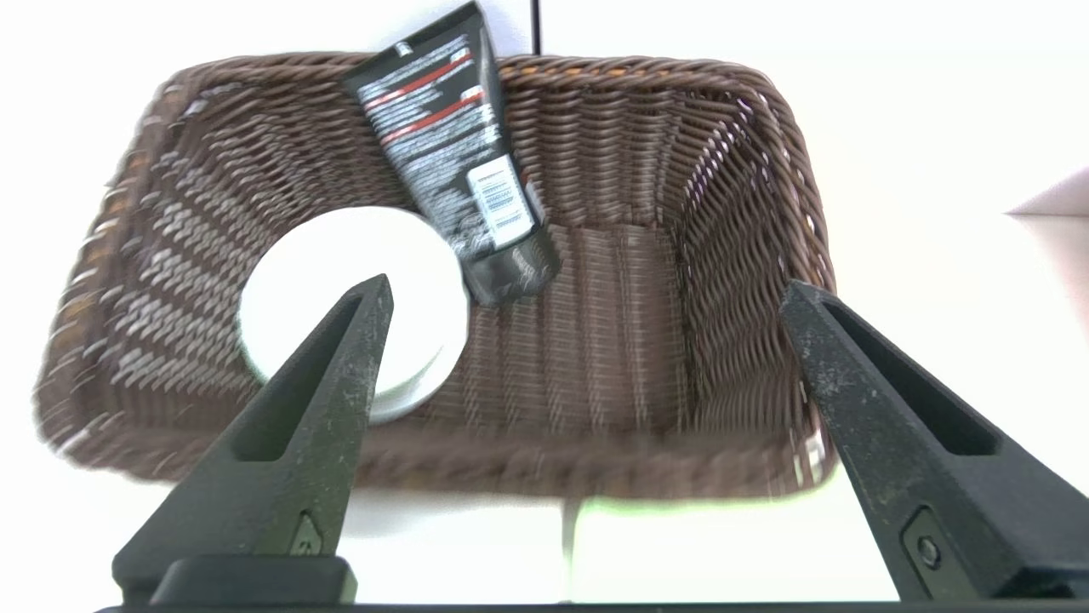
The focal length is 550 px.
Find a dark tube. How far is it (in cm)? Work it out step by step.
Pixel: (425, 88)
Opposite edges: (407, 37), (546, 284)
Span in pixels = sqrt((546 - 407)^2 + (284 - 37)^2) = 283 px
Physical span ≈ 13.5 cm
Distance = focal length * physical span / span in pixels = 550 * 13.5 / 283 = 26.2 cm
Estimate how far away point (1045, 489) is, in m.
0.07
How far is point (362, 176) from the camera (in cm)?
31.2
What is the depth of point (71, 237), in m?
0.35
